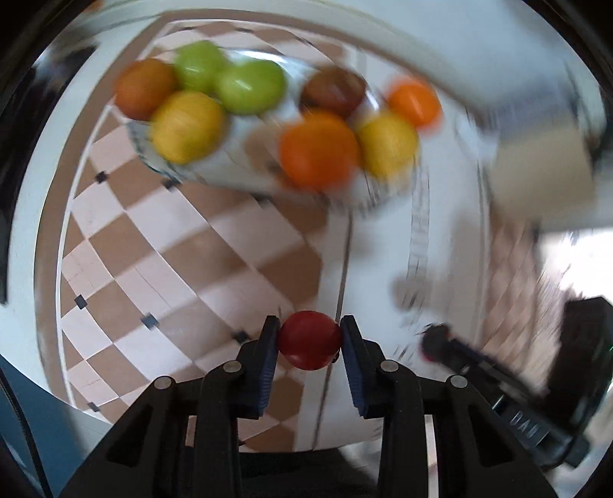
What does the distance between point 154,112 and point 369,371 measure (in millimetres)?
224

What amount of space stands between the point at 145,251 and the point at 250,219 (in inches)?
3.92

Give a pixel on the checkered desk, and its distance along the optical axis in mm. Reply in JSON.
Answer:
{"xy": [184, 249], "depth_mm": 179}

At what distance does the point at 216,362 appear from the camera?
183mm

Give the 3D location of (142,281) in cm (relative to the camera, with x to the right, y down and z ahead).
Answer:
(-14.4, 1.9, 16.7)

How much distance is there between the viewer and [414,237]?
0.807 feet

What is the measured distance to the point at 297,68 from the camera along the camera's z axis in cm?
18.9

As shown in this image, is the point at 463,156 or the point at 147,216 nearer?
the point at 147,216

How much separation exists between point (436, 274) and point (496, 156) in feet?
0.780

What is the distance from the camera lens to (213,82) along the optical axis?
146 mm

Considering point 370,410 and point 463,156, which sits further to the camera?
point 463,156

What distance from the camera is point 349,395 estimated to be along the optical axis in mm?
218

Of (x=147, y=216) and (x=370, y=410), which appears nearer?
(x=370, y=410)

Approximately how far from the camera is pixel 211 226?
0.612ft

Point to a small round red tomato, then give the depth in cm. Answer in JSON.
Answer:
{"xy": [309, 338], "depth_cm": 11.0}

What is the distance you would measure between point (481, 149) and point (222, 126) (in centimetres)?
38.9

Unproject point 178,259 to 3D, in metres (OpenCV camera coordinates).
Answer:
(-0.109, 0.000, 0.177)

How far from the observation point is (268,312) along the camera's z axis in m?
0.198

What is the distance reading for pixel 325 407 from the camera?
21.0cm
